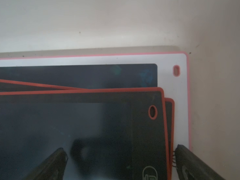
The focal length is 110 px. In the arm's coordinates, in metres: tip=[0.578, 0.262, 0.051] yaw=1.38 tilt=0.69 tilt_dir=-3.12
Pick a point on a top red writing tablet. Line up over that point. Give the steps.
Top red writing tablet: pixel (67, 121)
Where the gripper would land: (111, 149)
Offset right in the picture ~ -0.045 m
Offset up in the picture ~ 0.023 m
Picture right, in the arm's axes = (cos(yaw), sin(yaw)) = (cos(1.38), sin(1.38)) = (0.190, 0.982)
Picture up, in the arm's axes = (-sin(yaw), cos(yaw)) = (-0.982, 0.190)
Move = offset right * picture right + offset up * picture up = -0.045 * (0.190, 0.982) + 0.023 * (-0.982, 0.190) = (-0.031, -0.040) m
New position = tip + move = (0.578, 0.262) + (-0.031, -0.040) = (0.547, 0.222) m
Distance to move = sqrt((-0.031)**2 + (-0.040)**2) = 0.051 m
Already lined up (within 0.02 m)? 0.051 >= 0.02, so no
